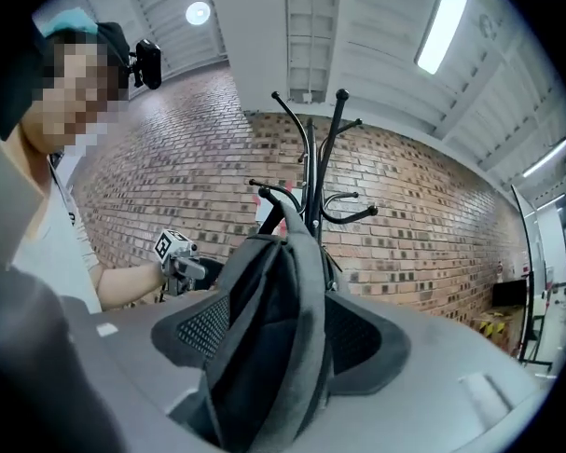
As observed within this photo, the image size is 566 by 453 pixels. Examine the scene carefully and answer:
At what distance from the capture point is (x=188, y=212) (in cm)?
75.1

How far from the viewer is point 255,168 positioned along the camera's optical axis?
32.81 inches

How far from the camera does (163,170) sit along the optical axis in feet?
2.844

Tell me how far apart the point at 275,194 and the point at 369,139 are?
0.911 meters

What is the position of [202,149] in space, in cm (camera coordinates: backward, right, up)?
(-90.6, -61.1, 59.1)

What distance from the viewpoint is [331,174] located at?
81.0 centimetres

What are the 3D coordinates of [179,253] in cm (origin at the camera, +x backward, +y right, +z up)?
(-28.2, -24.3, -6.6)

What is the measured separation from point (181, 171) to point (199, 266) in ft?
3.105

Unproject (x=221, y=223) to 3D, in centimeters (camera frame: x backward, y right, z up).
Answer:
(-73.0, -33.6, 1.7)

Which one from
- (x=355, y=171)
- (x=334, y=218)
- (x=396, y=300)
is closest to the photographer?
(x=334, y=218)

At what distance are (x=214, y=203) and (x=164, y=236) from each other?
1.697 ft

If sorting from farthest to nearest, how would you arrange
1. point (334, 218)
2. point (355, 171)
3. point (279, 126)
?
point (279, 126)
point (355, 171)
point (334, 218)

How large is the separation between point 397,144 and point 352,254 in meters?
1.096

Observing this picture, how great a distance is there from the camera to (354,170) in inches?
32.39

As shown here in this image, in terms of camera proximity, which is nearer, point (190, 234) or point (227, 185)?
point (190, 234)

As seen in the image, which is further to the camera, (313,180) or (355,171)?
(355,171)

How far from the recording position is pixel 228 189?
2.597ft

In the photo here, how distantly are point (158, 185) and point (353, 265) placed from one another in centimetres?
138.8

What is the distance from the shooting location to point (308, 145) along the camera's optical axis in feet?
1.180

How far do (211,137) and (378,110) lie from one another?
1.620 m

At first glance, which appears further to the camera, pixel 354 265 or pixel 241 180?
pixel 241 180

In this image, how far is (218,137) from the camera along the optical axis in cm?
94.0

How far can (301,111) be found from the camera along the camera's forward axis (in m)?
1.048
